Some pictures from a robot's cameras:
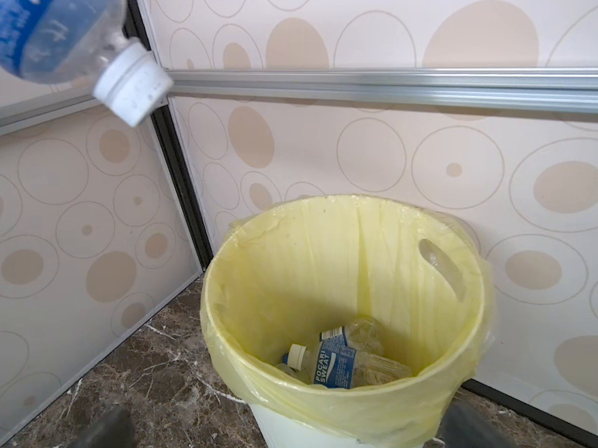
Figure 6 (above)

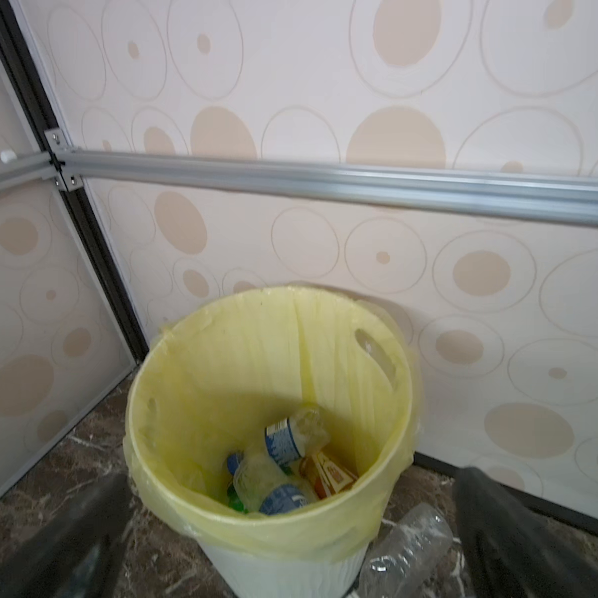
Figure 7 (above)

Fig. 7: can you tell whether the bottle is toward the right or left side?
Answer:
right
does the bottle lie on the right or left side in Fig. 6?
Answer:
left
